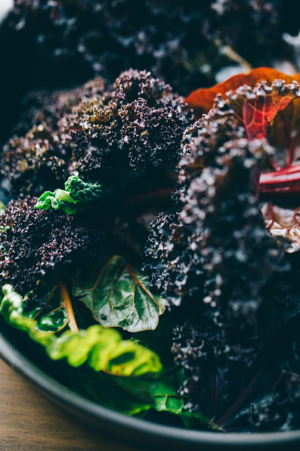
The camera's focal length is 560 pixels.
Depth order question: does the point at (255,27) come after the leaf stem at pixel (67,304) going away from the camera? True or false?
true

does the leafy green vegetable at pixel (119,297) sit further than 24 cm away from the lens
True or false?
true

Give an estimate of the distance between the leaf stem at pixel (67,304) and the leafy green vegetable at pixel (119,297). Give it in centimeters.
3.6 cm

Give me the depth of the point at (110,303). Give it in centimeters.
37.8 cm

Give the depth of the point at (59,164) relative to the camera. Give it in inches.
15.4 in

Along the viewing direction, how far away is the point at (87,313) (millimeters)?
386 mm

